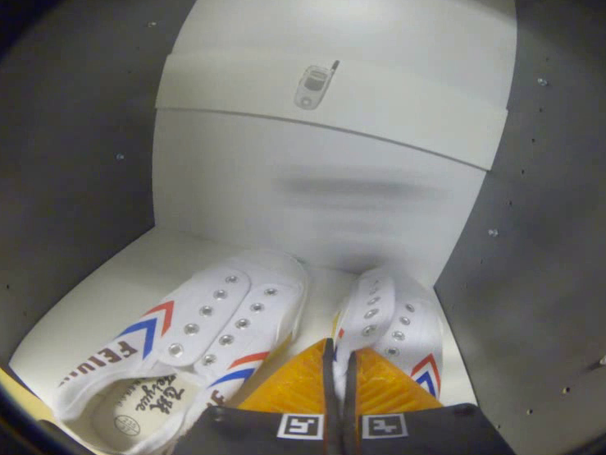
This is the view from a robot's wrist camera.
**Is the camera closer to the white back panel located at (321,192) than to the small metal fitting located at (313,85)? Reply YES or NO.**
NO

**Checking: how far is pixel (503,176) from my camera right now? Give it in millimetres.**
172

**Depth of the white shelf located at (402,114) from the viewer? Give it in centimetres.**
19.5

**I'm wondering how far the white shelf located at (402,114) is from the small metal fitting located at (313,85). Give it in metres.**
0.079

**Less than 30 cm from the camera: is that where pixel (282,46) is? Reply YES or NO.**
YES

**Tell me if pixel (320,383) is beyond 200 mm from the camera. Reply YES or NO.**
NO

